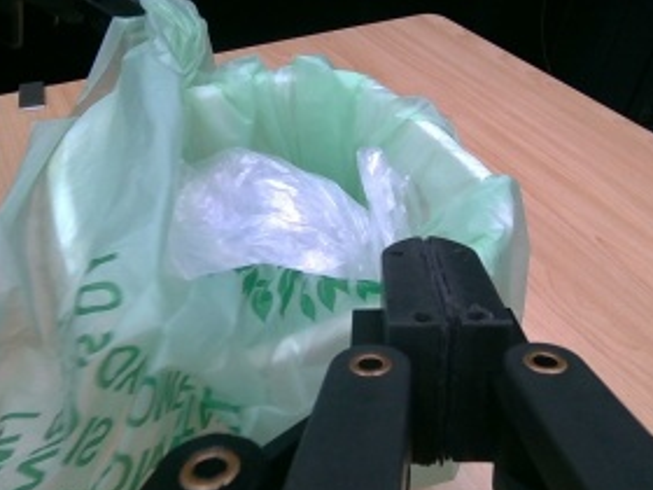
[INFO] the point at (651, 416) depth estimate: 26.6 centimetres
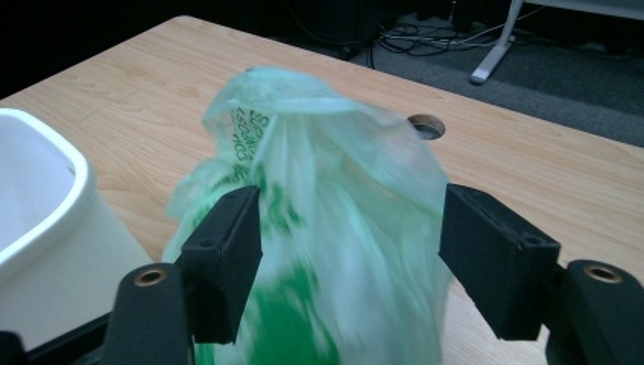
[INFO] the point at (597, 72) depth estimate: 159.4 centimetres
